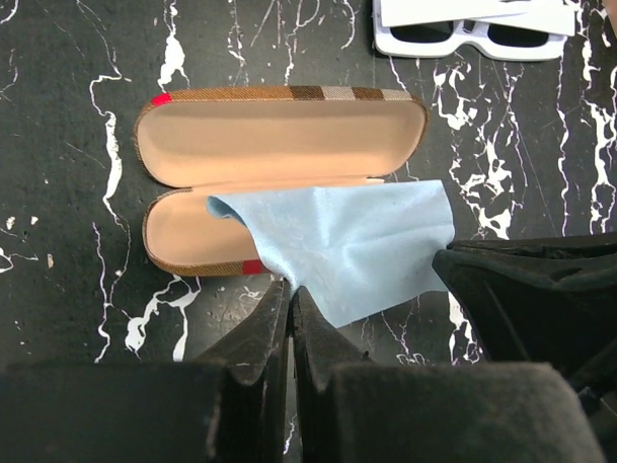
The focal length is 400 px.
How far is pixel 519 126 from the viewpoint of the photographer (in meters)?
0.295

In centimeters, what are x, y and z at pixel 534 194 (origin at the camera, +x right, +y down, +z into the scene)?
(17.0, -2.8, 30.3)

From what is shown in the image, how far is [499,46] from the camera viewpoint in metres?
0.280

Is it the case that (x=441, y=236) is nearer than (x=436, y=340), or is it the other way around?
(x=441, y=236)

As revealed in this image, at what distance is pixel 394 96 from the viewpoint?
0.210 m

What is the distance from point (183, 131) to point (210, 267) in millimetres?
75

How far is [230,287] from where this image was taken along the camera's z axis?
248 mm

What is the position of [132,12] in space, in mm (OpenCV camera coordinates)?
(-99, -123, 221)

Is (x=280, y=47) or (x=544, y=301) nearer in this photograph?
(x=544, y=301)

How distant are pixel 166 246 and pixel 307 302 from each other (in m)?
0.109

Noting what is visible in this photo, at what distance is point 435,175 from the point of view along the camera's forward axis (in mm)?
280

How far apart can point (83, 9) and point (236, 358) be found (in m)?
0.230

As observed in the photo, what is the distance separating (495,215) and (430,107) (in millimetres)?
93

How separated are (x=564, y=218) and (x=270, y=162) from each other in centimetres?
23.5

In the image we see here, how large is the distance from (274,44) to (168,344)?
195 millimetres

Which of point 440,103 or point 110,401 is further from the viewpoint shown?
point 440,103

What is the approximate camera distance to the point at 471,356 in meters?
0.300

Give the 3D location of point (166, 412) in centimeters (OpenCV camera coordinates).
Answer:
(-1.1, 1.4, 3.0)

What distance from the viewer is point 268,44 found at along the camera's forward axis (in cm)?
24.3

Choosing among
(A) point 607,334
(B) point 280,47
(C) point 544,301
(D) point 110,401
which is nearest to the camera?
(D) point 110,401

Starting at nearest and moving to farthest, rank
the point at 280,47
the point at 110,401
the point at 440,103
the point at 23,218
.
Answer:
1. the point at 110,401
2. the point at 23,218
3. the point at 280,47
4. the point at 440,103

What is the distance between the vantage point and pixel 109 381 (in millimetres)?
32

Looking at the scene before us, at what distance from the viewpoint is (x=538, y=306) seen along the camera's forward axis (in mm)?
137
